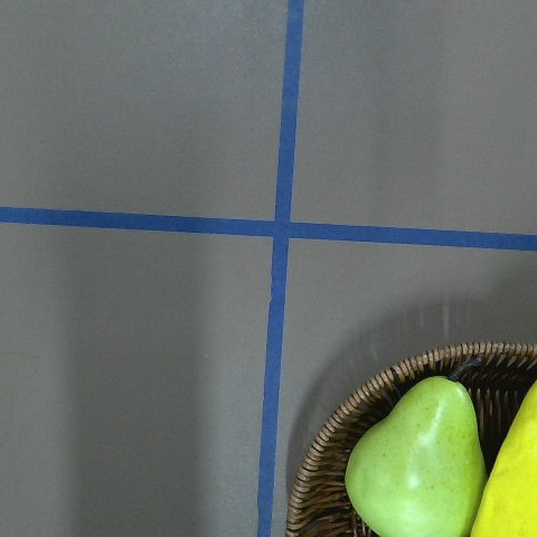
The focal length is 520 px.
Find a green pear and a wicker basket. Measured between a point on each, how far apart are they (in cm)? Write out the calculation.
Green pear: pixel (416, 476), depth: about 26.3 cm
Wicker basket: pixel (319, 506), depth: about 30.9 cm
Offset in the image plane: about 5.7 cm
Depth offset = 30.9 - 26.3 = 4.6 cm
Straight-line distance = sqrt(offset in the image plane^2 + depth offset^2) = sqrt(5.7^2 + 4.6^2) = 7.3 cm
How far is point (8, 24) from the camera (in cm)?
32.4
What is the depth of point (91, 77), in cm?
32.5
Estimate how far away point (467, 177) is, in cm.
32.2
